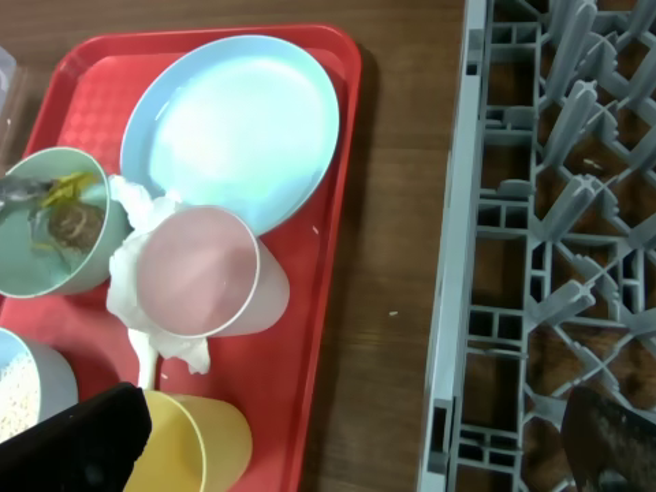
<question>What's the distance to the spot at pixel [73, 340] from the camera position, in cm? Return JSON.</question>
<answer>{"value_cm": 35.9}</answer>
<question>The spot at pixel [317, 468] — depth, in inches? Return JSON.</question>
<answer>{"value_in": 11.3}</answer>
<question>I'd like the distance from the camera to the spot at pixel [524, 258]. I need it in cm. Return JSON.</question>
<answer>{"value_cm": 28.1}</answer>
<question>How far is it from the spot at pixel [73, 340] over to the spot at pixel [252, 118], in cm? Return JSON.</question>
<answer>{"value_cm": 22.9}</answer>
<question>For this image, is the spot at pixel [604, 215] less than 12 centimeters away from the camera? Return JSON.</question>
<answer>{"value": false}</answer>
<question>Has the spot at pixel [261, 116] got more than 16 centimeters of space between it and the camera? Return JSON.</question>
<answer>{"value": true}</answer>
